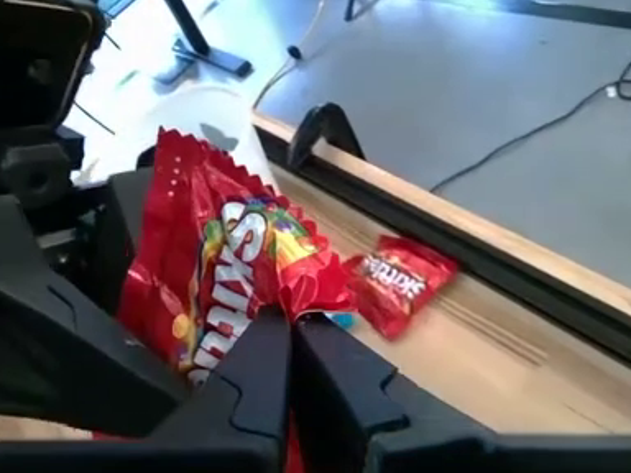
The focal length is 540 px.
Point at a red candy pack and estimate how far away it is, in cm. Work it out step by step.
Location: (403, 271)
Edges: (369, 255), (424, 304)
Size in pixels = sqrt((424 - 369)**2 + (304 - 255)**2) = 74 px
Physical size ~ 5.5 cm
Depth = focal length * physical size / size in pixels = 540 * 5.5 / 74 = 40.1 cm
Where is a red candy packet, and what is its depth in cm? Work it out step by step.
Location: (235, 255)
Edges: (153, 349), (276, 195)
Size in pixels = sqrt((276 - 153)**2 + (349 - 195)**2) = 197 px
Physical size ~ 4.6 cm
Depth = focal length * physical size / size in pixels = 540 * 4.6 / 197 = 12.6 cm
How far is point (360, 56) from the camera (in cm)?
208.4
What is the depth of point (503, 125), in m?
1.564
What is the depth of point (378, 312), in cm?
37.3
